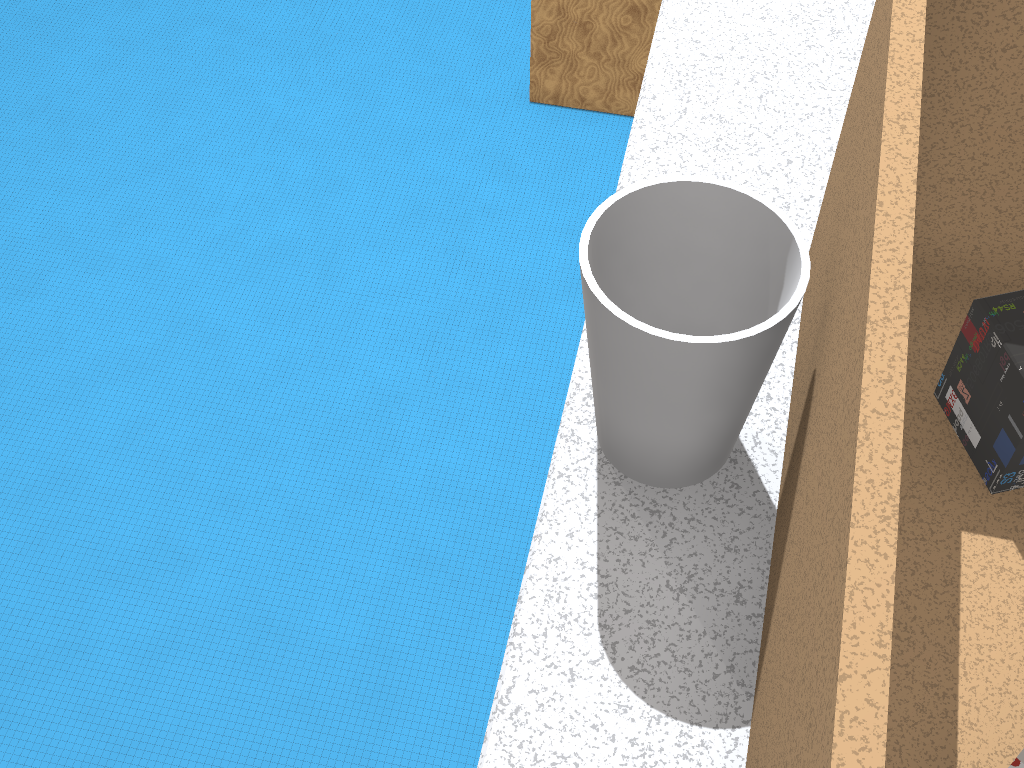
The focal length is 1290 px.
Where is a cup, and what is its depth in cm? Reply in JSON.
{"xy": [687, 286], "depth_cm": 49.1}
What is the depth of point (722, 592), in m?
0.470
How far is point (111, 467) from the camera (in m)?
1.611
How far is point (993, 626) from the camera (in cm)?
45.9
